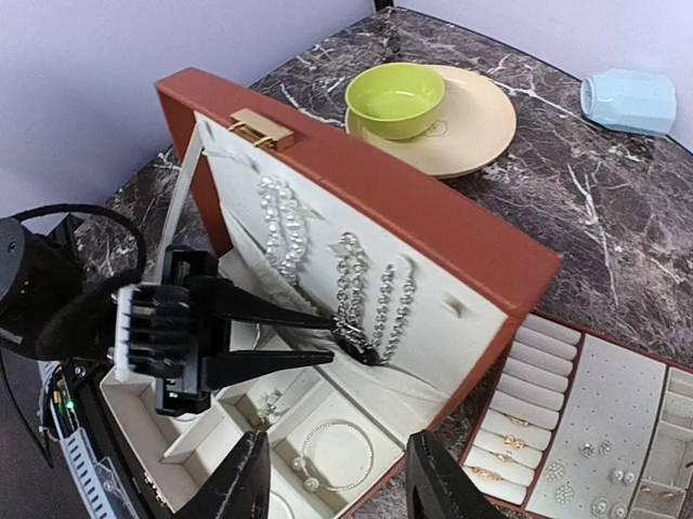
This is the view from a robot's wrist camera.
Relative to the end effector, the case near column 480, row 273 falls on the right.
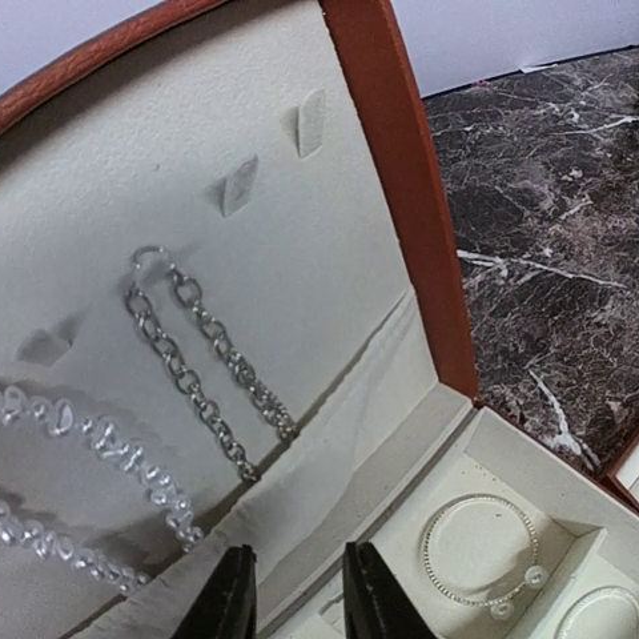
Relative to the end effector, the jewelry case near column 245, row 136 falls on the left.
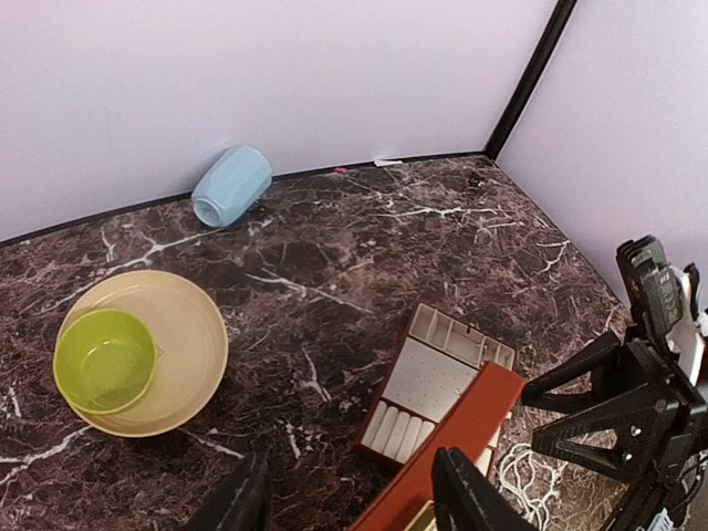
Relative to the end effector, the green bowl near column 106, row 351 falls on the left.
